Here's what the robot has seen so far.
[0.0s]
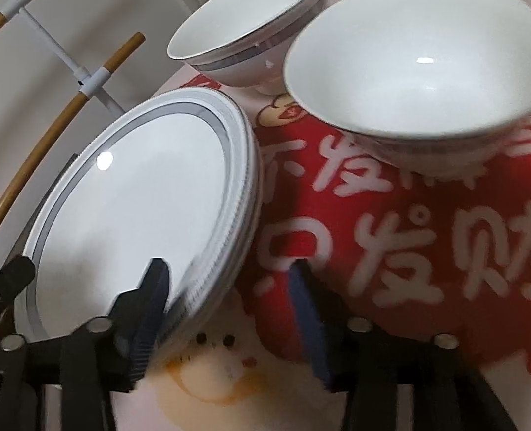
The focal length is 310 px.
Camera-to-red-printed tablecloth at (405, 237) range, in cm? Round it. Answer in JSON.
{"estimate_cm": 12}
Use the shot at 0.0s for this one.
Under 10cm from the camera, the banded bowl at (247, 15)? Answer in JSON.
{"estimate": false}
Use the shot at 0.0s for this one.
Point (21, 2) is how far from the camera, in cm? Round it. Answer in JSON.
{"estimate_cm": 61}
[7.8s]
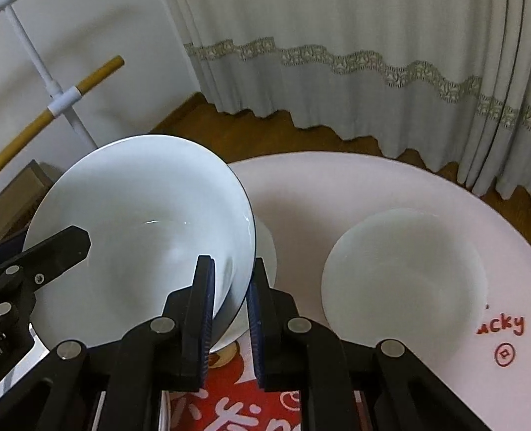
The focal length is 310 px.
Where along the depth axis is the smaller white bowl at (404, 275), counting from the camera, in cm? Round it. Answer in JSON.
{"estimate_cm": 25}
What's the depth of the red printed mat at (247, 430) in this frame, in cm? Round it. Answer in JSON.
{"estimate_cm": 20}
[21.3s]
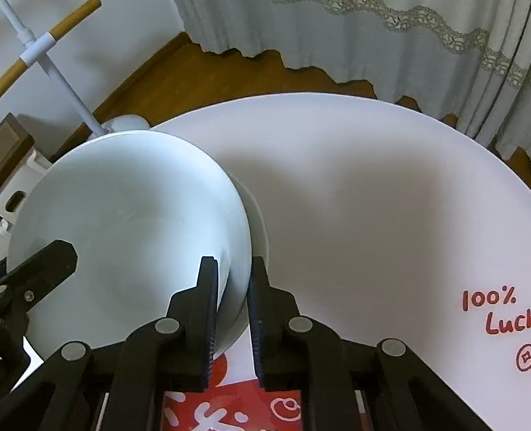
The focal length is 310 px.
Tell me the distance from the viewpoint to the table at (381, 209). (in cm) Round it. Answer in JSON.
{"estimate_cm": 22}
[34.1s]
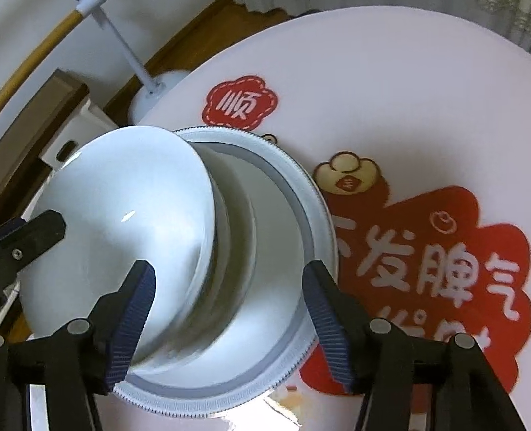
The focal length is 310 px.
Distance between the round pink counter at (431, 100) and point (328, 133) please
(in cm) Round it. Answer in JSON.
{"estimate_cm": 11}
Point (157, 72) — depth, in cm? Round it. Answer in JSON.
{"estimate_cm": 135}
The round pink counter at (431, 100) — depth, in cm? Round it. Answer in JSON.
{"estimate_cm": 23}
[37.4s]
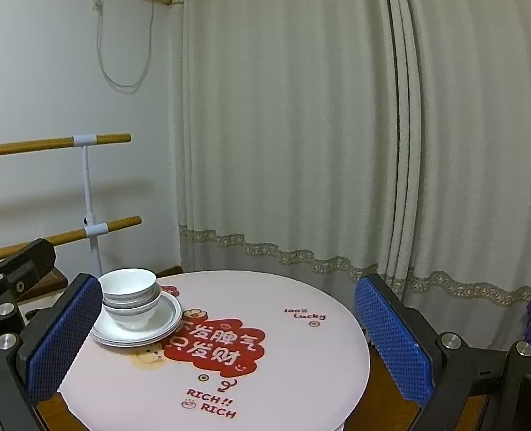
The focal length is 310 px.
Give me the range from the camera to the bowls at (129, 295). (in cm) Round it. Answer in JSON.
{"estimate_cm": 49}
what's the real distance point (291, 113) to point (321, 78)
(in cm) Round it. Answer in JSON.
{"estimate_cm": 24}
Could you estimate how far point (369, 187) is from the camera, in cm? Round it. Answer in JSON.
{"estimate_cm": 130}
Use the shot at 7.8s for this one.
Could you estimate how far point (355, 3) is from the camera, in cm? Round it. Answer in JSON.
{"estimate_cm": 78}
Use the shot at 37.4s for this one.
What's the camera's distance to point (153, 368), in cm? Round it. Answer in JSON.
{"estimate_cm": 46}
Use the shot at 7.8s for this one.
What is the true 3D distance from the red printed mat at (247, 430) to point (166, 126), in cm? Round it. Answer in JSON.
{"estimate_cm": 166}
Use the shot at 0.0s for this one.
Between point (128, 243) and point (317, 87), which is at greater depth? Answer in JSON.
{"estimate": "point (128, 243)"}
